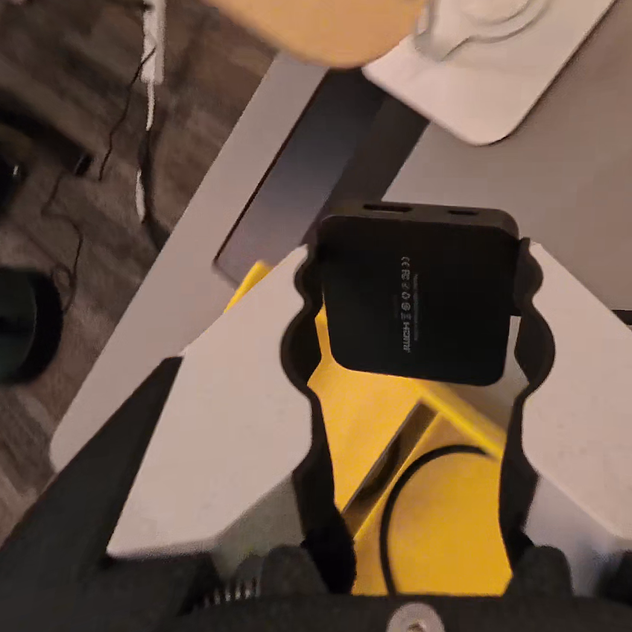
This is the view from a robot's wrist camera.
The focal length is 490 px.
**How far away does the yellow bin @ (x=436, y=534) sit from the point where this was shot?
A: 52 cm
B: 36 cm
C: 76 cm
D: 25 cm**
B: 36 cm

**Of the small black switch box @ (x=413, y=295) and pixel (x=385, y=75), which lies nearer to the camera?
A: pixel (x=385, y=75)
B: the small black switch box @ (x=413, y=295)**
B: the small black switch box @ (x=413, y=295)

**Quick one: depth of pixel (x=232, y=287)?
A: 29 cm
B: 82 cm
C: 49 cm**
C: 49 cm

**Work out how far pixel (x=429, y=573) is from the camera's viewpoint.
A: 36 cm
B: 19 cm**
A: 36 cm

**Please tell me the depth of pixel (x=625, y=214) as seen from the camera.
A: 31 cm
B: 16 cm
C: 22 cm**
A: 31 cm

